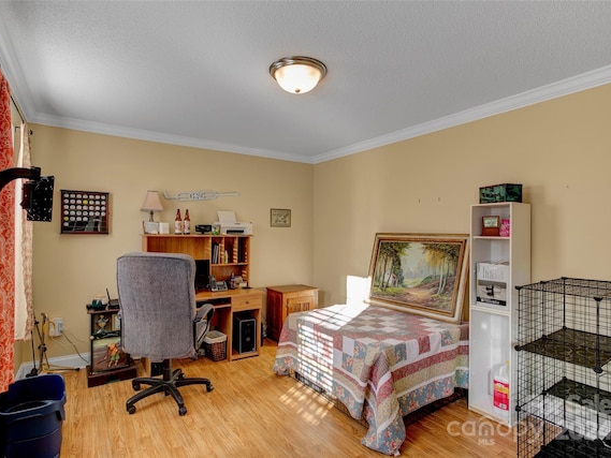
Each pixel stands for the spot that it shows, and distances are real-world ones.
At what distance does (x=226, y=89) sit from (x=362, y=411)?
2638mm

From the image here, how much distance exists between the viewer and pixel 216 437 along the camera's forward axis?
239cm

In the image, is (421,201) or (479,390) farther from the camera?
(421,201)

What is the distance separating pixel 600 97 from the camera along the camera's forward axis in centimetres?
252

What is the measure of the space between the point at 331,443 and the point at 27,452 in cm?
182

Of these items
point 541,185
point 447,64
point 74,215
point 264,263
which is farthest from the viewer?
point 264,263

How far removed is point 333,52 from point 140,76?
4.67ft

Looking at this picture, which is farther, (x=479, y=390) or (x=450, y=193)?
(x=450, y=193)

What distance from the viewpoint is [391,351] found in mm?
2481

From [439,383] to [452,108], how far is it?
240cm

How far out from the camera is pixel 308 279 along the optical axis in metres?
5.17

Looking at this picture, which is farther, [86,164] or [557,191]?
[86,164]

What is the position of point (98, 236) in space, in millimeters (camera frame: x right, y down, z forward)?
(-2214, 80, 3589)

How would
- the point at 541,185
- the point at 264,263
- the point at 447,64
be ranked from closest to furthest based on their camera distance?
the point at 447,64 → the point at 541,185 → the point at 264,263

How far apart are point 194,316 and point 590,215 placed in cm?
306

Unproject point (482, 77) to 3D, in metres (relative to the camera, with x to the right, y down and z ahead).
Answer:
(1.30, -1.12, 2.58)

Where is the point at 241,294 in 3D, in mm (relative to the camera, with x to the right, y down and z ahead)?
(-733, 744, 3874)

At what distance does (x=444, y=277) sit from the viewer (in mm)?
3403

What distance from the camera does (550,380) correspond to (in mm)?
2731

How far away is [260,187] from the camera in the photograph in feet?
15.5

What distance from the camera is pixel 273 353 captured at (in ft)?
13.3

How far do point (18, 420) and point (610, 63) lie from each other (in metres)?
4.31

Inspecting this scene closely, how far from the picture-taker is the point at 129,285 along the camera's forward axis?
2.61m
